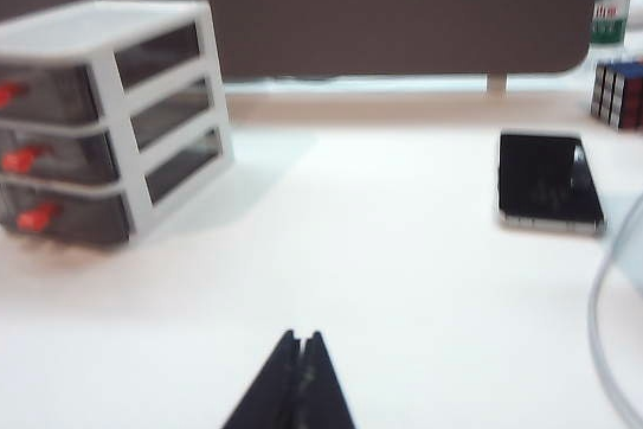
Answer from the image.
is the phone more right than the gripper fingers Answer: yep
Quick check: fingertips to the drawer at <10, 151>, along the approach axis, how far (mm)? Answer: The drawer at <10, 151> lies ahead of the gripper tips, along the gripper axis, by 271 millimetres.
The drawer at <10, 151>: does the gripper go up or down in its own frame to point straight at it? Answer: For pointing at the drawer at <10, 151>, the required vertical shift in the tool frame is down.
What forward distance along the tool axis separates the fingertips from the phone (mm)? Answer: The along-axis distance from the fingertips to the phone works out to 301 millimetres.
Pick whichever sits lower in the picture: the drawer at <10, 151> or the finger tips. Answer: In the picture, the finger tips appear lower than the drawer at <10, 151>.
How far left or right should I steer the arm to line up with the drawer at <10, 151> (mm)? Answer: The arm's lateral step to align the jaws with the drawer at <10, 151> is 252 millimetres left.
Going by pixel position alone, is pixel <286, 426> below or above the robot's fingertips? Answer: In the picture, pixel <286, 426> is below the robot's fingertips.
